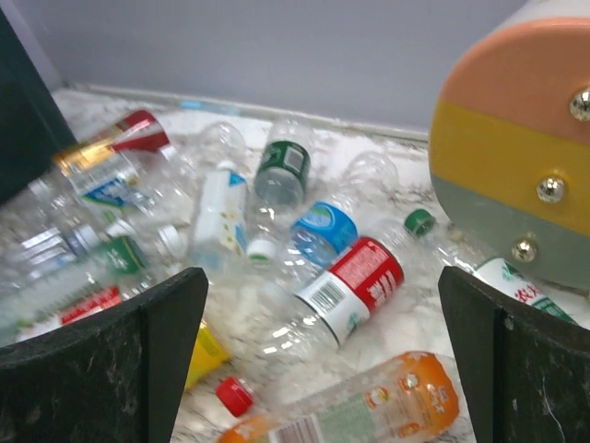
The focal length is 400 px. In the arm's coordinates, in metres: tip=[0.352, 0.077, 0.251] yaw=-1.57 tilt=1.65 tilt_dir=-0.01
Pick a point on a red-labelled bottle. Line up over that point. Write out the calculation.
Red-labelled bottle: at (350, 286)
Going straight down, the gripper lands at: (351, 429)
Error right in the image ≈ 0.004 m
Error up in the image ≈ 0.117 m
Image right, in the arm's axes = (cos(yaw), sin(yaw)) = (cos(-1.57), sin(-1.57)) = (0.001, -1.000)
Image up, in the arm's axes = (-sin(yaw), cos(yaw)) = (1.000, 0.001)
Move = error right × image right + error up × image up = 0.004 × (0.001, -1.000) + 0.117 × (1.000, 0.001) = (0.117, -0.004) m
Goal = tip + move = (0.352, 0.077) + (0.117, -0.004) = (0.469, 0.073) m
Length of the move = √(0.117² + (-0.004)²) = 0.117 m
Lined up to begin with (within 0.02 m)? 0.117 ≥ 0.02, so no
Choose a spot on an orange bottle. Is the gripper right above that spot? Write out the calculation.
Orange bottle: at (369, 406)
Going straight down, the gripper lands at: (351, 429)
Error right in the image ≈ 0.013 m
Error up in the image ≈ 0.014 m
Image right, in the arm's axes = (cos(yaw), sin(yaw)) = (cos(-1.57), sin(-1.57)) = (0.001, -1.000)
Image up, in the arm's axes = (-sin(yaw), cos(yaw)) = (1.000, 0.001)
Move = error right × image right + error up × image up = 0.013 × (0.001, -1.000) + 0.014 × (1.000, 0.001) = (0.014, -0.013) m
Goal = tip + move = (0.352, 0.077) + (0.014, -0.013) = (0.366, 0.064) m
Length of the move = √(0.014² + (-0.013)²) = 0.019 m
Lined up (within 0.02 m)? 0.019 < 0.02, so yes
